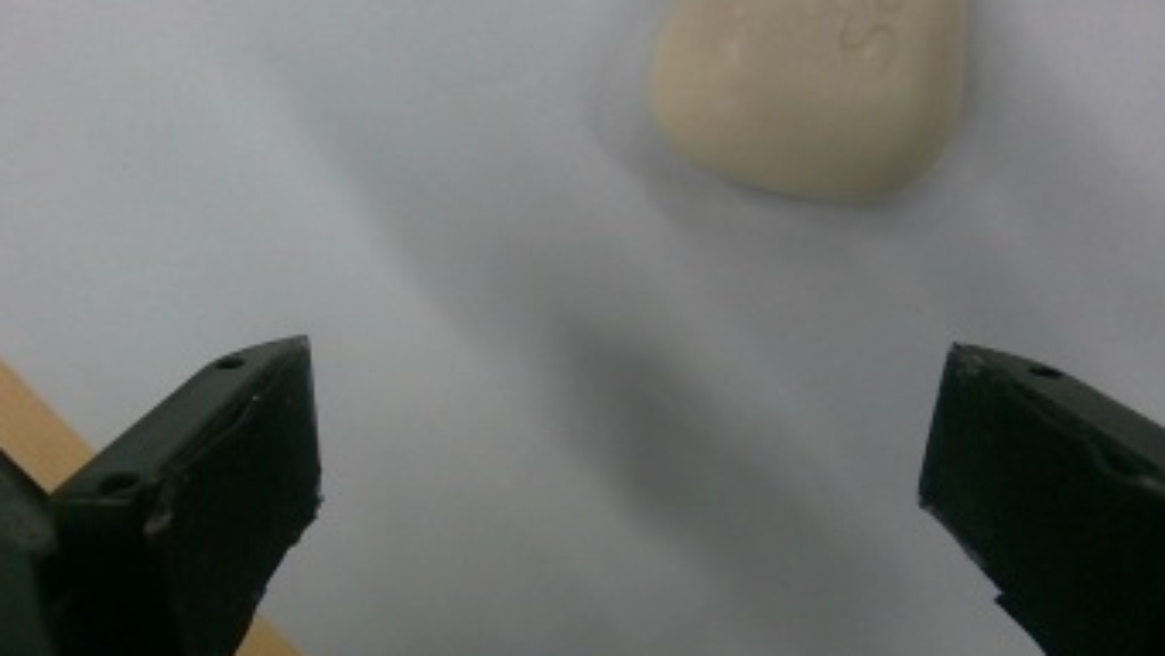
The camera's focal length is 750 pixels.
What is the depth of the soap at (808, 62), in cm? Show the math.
True span ≈ 4.9 cm
Endpoints: (655, 53), (965, 73)
Apparent span = √((965 - 655)² + (73 - 53)²) = 311 px
Distance = focal length × true span / apparent span = 750 × 4.9 / 311 = 11.8 cm
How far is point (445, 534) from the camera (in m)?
0.165
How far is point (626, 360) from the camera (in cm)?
15.5
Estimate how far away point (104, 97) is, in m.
0.151
